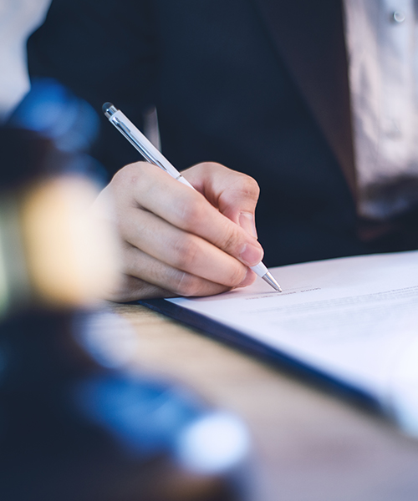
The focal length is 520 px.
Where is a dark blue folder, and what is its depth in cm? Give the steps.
Position in the image: (265, 352)
Endpoints: (140, 301), (382, 407)
Apparent size = √((382 - 140)² + (407 - 301)²) = 264 px
True size ≈ 14.5 cm
Depth = focal length · true size / apparent size = 520 · 14.5 / 264 = 28.6 cm
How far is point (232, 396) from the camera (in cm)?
26.7
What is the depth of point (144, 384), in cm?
28.5
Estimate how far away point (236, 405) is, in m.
0.261
